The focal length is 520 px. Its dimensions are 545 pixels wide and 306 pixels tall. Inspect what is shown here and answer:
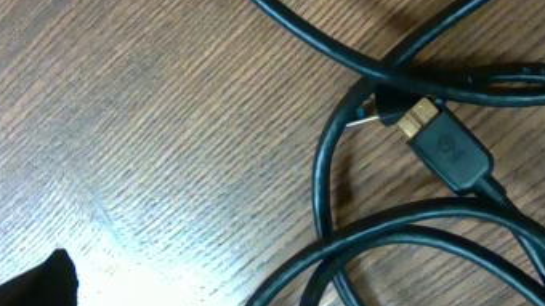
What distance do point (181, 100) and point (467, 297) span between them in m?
0.11

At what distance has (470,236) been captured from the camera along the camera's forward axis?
0.16m

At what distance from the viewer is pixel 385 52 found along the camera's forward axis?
0.519 feet

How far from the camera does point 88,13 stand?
193 millimetres

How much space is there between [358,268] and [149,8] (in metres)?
0.11

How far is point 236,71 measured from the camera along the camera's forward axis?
176 millimetres

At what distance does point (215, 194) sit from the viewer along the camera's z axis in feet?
0.61

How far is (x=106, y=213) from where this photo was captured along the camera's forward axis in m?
0.20

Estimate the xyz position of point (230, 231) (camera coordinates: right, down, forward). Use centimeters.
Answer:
(-1.4, 2.6, 18.5)

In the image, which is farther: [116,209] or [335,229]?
[116,209]

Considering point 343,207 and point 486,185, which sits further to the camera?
point 343,207

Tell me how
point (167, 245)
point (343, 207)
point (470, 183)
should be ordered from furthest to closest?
point (167, 245) > point (343, 207) > point (470, 183)

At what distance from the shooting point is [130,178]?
0.642ft

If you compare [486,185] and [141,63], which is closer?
[486,185]

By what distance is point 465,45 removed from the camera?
150mm

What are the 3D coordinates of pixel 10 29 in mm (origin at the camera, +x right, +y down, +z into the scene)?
(-100, -48, 206)

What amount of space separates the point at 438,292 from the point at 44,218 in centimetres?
14.7

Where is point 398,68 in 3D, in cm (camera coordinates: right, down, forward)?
(3.7, -2.5, 14.9)

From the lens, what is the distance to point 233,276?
7.34 inches

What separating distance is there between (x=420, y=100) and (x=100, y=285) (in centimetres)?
13.8

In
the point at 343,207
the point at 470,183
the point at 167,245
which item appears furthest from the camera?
the point at 167,245

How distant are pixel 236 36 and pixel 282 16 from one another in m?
0.03

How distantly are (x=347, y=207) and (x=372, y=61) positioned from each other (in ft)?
0.17
